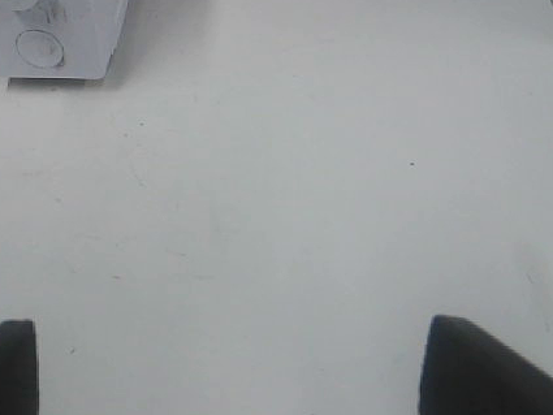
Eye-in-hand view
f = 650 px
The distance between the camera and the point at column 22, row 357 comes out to 4.2 inches.
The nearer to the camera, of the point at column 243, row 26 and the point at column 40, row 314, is the point at column 40, row 314.
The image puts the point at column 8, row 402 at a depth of 4.0 inches.
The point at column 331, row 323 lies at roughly 15.8 inches from the camera.
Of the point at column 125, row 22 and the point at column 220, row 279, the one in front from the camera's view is the point at column 220, row 279.
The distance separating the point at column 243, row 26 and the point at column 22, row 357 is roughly 20.6 inches.
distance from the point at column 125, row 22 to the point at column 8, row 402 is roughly 21.1 inches
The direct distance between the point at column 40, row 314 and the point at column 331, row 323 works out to 7.1 inches.
